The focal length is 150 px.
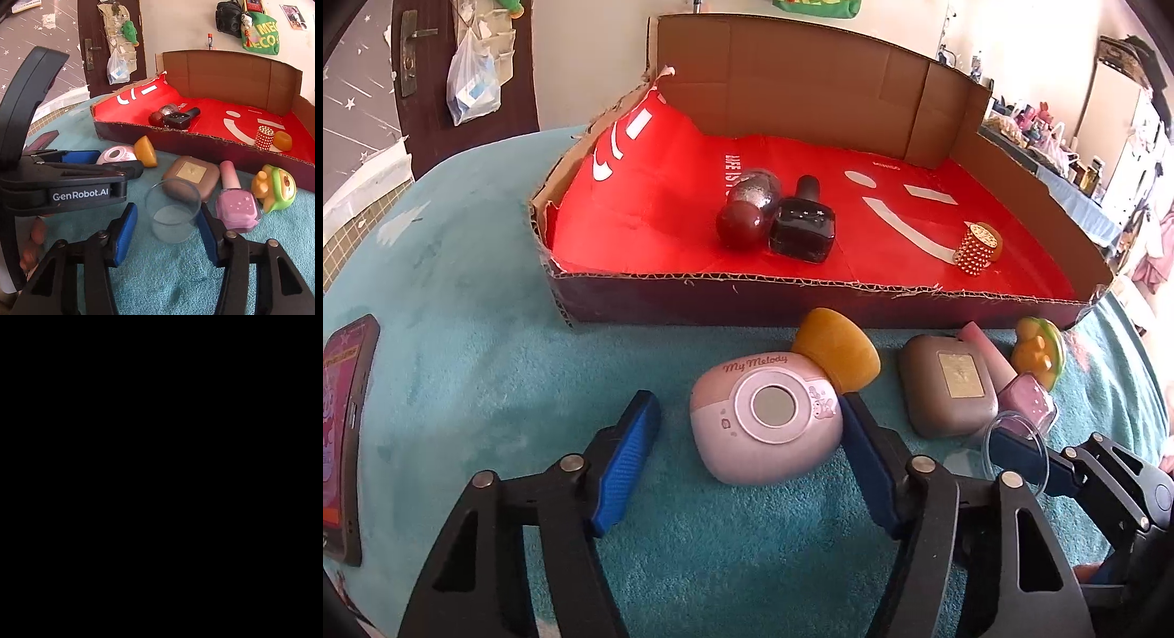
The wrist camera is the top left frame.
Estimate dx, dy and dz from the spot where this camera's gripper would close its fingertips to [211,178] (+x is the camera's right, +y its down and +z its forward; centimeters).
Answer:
(4.0, -2.7, 0.1)

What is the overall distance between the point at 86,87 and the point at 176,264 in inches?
41.00

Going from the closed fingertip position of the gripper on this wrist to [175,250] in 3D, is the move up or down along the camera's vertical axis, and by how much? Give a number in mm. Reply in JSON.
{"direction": "down", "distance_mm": 24}

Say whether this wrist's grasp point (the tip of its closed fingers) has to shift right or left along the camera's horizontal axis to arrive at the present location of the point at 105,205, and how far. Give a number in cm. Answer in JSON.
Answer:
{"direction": "left", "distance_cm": 4.2}

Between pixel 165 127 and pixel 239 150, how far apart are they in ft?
0.43

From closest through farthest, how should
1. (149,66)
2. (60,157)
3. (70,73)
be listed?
(60,157) → (70,73) → (149,66)

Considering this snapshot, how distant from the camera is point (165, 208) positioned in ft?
0.42

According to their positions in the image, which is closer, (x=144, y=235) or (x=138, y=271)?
(x=138, y=271)

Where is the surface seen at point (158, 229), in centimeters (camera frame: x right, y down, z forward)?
(0.0, 5.0, 9.5)

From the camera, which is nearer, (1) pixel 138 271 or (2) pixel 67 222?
(1) pixel 138 271

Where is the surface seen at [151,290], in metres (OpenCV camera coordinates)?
(-0.006, 0.089, 0.070)

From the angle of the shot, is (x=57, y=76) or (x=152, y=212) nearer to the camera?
(x=152, y=212)

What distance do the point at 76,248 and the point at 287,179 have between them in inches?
6.58

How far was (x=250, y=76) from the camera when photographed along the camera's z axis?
0.27 m

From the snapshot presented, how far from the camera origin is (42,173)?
6.4 cm

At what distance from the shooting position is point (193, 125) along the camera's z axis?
0.781ft

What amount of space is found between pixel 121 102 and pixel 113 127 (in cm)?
9.4

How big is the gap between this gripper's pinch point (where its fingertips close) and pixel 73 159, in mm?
124

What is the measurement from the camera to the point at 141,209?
0.13m

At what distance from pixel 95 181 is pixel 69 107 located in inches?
36.09

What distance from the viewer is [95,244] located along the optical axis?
0.211ft

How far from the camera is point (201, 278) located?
0.241 ft

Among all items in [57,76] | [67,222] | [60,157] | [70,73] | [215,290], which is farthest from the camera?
[70,73]

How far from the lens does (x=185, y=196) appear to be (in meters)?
0.12

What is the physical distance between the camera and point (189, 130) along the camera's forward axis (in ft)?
0.73

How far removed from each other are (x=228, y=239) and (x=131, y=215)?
0.07 metres

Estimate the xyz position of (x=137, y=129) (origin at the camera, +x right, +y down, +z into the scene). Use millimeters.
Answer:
(-24, -34, 179)
